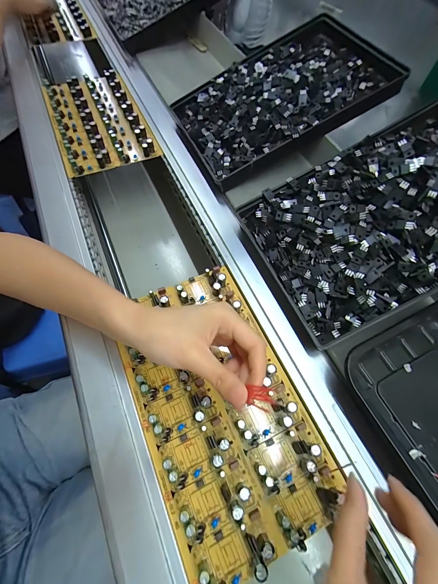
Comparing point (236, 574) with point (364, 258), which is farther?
point (364, 258)

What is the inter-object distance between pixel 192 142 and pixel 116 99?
21.9 cm

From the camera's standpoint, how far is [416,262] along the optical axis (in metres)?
0.258

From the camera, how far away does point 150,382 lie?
0.261m

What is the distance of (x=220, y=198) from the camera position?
0.376m

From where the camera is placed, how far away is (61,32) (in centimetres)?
57.8

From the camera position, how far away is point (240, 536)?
0.692 feet

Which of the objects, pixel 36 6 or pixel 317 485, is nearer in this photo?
pixel 317 485

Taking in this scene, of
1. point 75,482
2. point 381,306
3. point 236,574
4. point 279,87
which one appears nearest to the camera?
point 236,574

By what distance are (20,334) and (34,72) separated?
637 mm

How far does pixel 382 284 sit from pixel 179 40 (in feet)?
2.159

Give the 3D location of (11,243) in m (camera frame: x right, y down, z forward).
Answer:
(-0.207, -0.049, 0.258)

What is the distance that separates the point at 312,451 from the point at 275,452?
34 mm

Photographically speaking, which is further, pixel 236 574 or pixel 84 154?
pixel 84 154

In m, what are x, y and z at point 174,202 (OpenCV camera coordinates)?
(-0.075, -0.150, 0.433)

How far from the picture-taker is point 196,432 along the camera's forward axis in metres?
0.243

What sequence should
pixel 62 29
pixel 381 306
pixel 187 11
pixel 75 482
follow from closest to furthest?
pixel 381 306
pixel 75 482
pixel 187 11
pixel 62 29

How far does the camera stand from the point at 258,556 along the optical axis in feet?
0.643

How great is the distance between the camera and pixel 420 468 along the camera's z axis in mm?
224

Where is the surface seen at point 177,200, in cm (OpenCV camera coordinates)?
(-6.9, -15.2, 42.7)

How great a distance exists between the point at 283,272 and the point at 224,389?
0.155 meters

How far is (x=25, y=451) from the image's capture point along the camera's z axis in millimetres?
373

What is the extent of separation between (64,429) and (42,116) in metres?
0.743
